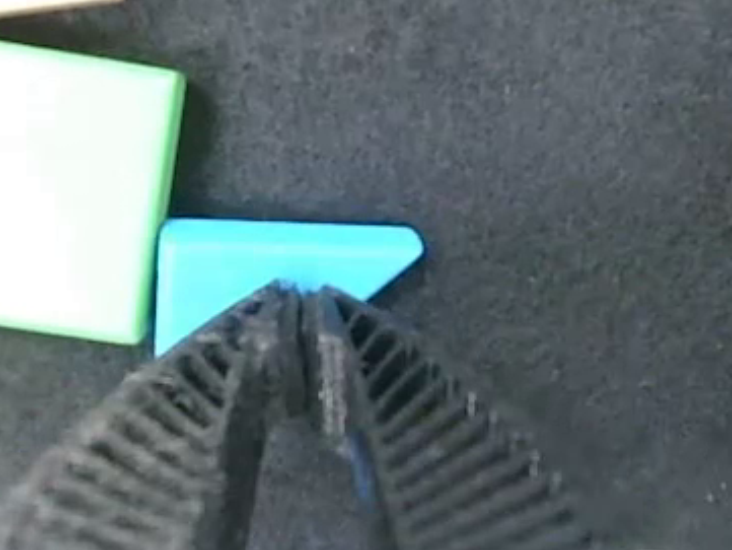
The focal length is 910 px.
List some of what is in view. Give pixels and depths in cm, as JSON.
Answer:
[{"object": "small light blue triangle", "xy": [270, 272], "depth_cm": 12.4}]

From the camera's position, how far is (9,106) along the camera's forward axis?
11.6 cm

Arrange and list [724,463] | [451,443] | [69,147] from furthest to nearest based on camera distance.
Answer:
[724,463] > [69,147] > [451,443]

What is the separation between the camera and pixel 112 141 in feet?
0.385

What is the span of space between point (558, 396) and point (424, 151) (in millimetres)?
41

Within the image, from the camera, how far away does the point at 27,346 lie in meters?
0.133

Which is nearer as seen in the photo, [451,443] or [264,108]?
[451,443]

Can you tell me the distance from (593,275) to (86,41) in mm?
79

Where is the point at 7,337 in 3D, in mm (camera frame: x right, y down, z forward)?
(-51, 9, 133)

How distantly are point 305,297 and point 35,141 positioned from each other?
0.040m

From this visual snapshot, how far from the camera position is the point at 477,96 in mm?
127

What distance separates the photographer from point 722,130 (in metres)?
0.128

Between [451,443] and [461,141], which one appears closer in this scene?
[451,443]

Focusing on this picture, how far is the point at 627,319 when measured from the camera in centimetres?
13.4

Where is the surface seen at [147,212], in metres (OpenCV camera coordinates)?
(-0.028, -0.008, 0.120)

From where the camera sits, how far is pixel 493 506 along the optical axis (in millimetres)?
89

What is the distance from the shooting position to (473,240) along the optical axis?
0.131m

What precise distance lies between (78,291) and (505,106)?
63 mm
